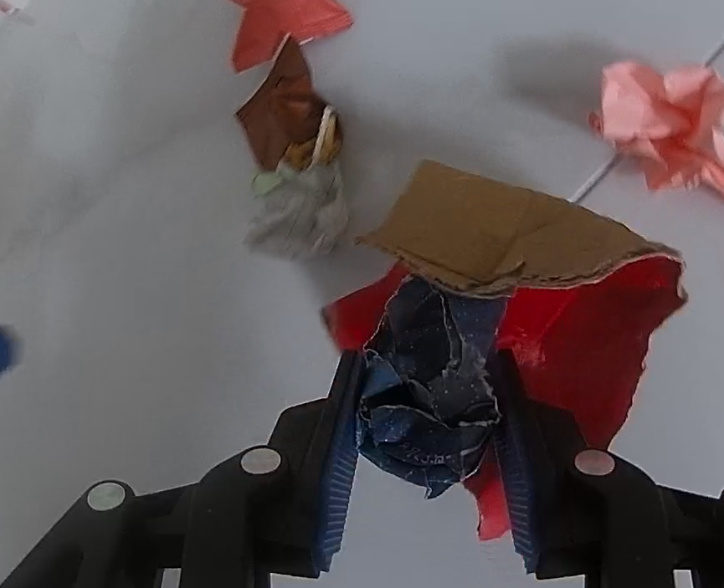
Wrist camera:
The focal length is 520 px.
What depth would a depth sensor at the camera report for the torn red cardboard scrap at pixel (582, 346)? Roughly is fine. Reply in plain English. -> 12 centimeters from the camera.
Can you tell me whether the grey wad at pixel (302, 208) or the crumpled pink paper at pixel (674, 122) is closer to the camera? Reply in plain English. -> The crumpled pink paper is closest.
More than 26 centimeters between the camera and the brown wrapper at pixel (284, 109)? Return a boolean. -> false
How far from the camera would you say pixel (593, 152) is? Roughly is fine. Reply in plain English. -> It's 15 centimeters away.
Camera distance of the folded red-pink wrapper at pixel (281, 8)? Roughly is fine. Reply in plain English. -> Looks like 21 centimeters.
